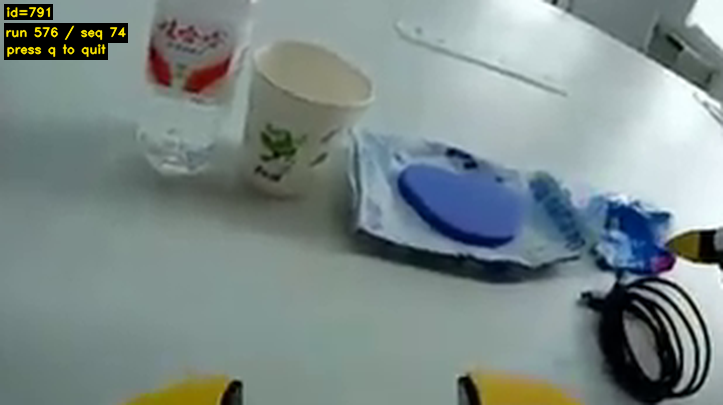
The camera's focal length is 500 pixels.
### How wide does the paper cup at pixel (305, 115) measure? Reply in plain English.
6.2 cm or so.

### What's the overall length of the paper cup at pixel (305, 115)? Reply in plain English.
Around 9.6 cm, longest side.

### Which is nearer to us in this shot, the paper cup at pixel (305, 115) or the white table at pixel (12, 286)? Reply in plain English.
The closer one is the white table.

